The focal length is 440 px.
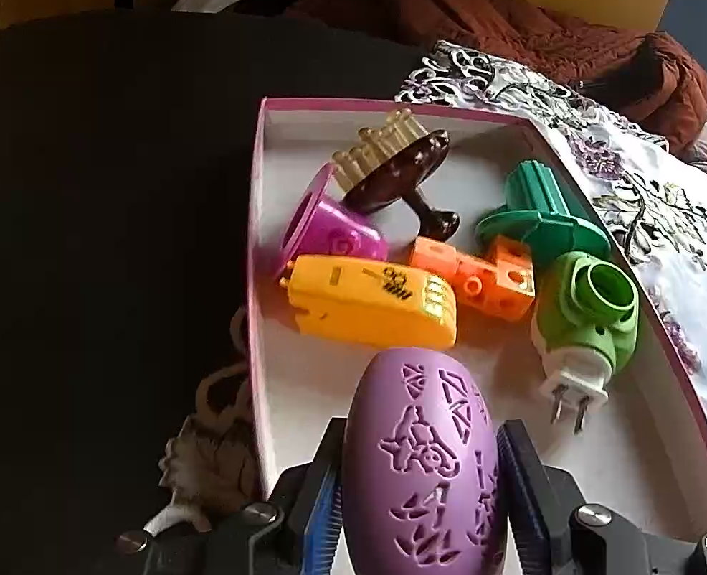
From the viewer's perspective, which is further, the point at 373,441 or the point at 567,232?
the point at 567,232

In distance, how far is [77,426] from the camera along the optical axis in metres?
0.152

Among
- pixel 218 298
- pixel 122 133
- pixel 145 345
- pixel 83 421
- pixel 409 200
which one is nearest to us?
pixel 83 421

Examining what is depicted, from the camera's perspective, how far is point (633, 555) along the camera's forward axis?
52 mm

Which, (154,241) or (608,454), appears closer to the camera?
(608,454)

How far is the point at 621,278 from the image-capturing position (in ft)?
0.605

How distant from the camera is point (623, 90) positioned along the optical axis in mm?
558

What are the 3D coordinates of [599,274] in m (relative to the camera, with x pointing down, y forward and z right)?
(-0.007, 0.189, 0.117)

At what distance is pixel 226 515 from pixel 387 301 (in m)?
0.102

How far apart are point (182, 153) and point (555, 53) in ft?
2.026

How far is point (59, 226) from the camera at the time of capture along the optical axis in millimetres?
215

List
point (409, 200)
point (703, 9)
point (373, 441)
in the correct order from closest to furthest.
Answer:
point (373, 441) < point (409, 200) < point (703, 9)

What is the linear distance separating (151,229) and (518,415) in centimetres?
20.6

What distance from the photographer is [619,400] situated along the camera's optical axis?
0.186m

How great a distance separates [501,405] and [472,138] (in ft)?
0.641

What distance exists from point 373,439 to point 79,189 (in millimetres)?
246

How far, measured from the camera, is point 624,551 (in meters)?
0.054

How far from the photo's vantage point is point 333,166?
192 millimetres

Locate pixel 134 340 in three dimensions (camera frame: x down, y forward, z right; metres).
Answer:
(0.022, 0.181, -0.100)

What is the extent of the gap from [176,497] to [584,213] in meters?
0.258

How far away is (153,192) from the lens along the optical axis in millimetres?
238

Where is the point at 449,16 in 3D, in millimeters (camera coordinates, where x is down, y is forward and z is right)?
(-437, 599, 135)

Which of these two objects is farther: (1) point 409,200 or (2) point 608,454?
(1) point 409,200
